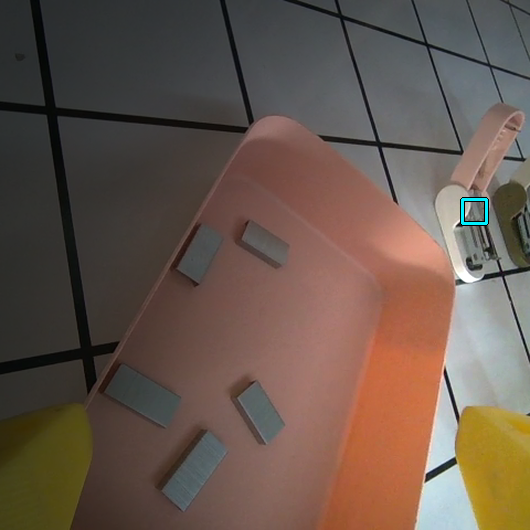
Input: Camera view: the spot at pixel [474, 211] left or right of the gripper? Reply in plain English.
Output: Right, judging by the image.
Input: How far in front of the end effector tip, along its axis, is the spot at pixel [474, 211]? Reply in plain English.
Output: About 212 mm.
